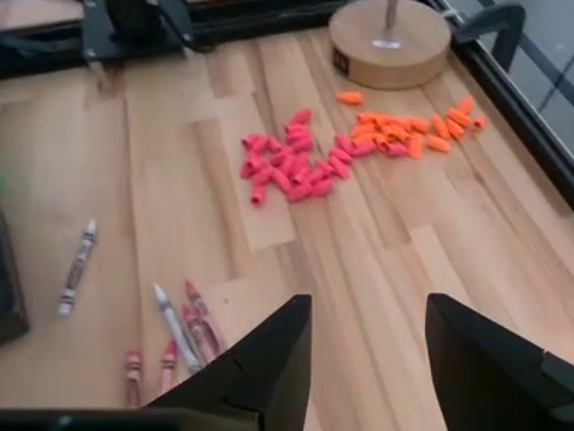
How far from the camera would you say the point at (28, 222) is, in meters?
0.442 meters.
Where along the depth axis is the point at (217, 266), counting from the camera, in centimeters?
40.0 centimeters.
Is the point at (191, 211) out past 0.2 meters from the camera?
Yes.
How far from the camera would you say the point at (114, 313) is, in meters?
0.380 meters.
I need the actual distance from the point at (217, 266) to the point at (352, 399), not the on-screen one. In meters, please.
0.155 meters.
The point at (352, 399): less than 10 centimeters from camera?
No.
